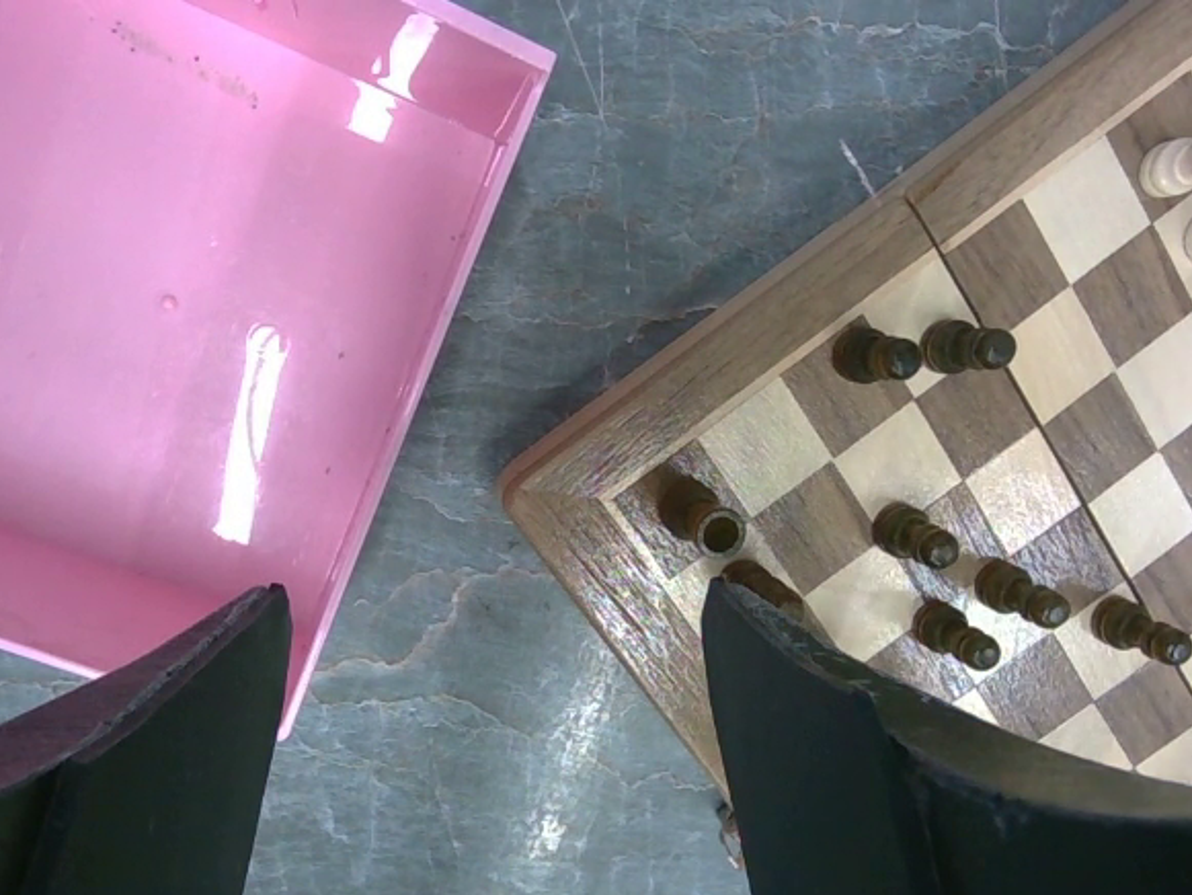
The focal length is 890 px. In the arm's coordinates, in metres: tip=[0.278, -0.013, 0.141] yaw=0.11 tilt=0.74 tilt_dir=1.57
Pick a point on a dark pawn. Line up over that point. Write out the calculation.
Dark pawn: pixel (1123, 625)
Spot straight below the gripper: (456, 492)
Error right in the picture ≈ 0.206 m
Error up in the picture ≈ -0.041 m
Picture right, in the arm's axes = (cos(yaw), sin(yaw)) = (cos(0.11), sin(0.11)) = (0.994, 0.110)
Picture up, in the arm's axes = (-sin(yaw), cos(yaw)) = (-0.110, 0.994)
Move = error right × picture right + error up × picture up = 0.206 × (0.994, 0.110) + (-0.041) × (-0.110, 0.994) = (0.209, -0.018) m
Target = tip + move = (0.278, -0.013) + (0.209, -0.018) = (0.487, -0.031) m
Length of the move = √(0.209² + (-0.018)²) = 0.210 m
Lined up before moving (within 0.02 m)? 0.210 ≥ 0.02, so no
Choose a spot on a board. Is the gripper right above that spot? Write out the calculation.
Board: pixel (1098, 467)
Spot straight below the gripper: (456, 492)
Error right in the picture ≈ 0.197 m
Error up in the picture ≈ 0.008 m
Picture right, in the arm's axes = (cos(yaw), sin(yaw)) = (cos(0.11), sin(0.11)) = (0.994, 0.110)
Picture up, in the arm's axes = (-sin(yaw), cos(yaw)) = (-0.110, 0.994)
Move = error right × picture right + error up × picture up = 0.197 × (0.994, 0.110) + 0.008 × (-0.110, 0.994) = (0.195, 0.030) m
Target = tip + move = (0.278, -0.013) + (0.195, 0.030) = (0.473, 0.017) m
Length of the move = √(0.195² + 0.030²) = 0.197 m
Lined up (within 0.02 m)? 0.197 ≥ 0.02, so no
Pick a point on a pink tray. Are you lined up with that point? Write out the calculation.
Pink tray: pixel (91, 226)
Spot straight below the gripper: (456, 492)
Error right in the picture ≈ -0.103 m
Error up in the picture ≈ 0.079 m
Picture right, in the arm's axes = (cos(yaw), sin(yaw)) = (cos(0.11), sin(0.11)) = (0.994, 0.110)
Picture up, in the arm's axes = (-sin(yaw), cos(yaw)) = (-0.110, 0.994)
Move = error right × picture right + error up × picture up = -0.103 × (0.994, 0.110) + 0.079 × (-0.110, 0.994) = (-0.111, 0.067) m
Target = tip + move = (0.278, -0.013) + (-0.111, 0.067) = (0.167, 0.054) m
Length of the move = √((-0.111)² + 0.067²) = 0.130 m
Lined up (within 0.02 m)? 0.130 ≥ 0.02, so no
